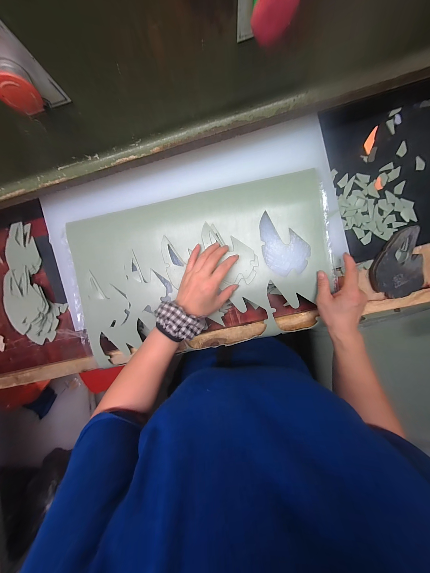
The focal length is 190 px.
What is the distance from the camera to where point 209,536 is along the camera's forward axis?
0.142 metres

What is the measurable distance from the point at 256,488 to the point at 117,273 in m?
0.401

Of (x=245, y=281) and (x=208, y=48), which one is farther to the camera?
(x=245, y=281)

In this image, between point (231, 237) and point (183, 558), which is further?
point (231, 237)

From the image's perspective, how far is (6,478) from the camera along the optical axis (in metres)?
1.039

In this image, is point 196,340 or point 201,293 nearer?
point 201,293

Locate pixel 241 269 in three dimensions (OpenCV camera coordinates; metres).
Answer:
(0.053, -0.034, 0.383)

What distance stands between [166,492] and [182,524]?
2.4 cm

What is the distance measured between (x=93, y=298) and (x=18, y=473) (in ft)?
4.757

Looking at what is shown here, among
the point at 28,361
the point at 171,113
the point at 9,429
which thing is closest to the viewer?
the point at 171,113

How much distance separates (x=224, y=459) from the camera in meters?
0.181

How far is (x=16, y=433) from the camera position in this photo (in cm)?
106.1

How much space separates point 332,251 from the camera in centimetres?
36.8

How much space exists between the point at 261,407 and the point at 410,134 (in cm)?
56.9

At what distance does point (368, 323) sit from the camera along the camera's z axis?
2.314ft

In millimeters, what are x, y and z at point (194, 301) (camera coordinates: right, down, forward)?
(-35, 26, 337)

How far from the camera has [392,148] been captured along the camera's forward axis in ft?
1.248

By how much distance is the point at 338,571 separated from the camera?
13.3 cm

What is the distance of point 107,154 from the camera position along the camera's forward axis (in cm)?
33.3

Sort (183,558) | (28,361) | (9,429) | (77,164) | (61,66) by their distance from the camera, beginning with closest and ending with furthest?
(183,558)
(61,66)
(77,164)
(28,361)
(9,429)

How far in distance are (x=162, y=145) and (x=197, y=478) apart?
1.463 feet

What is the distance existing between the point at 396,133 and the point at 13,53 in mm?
591

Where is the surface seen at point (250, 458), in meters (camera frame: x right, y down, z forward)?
(0.034, 0.165, 0.185)
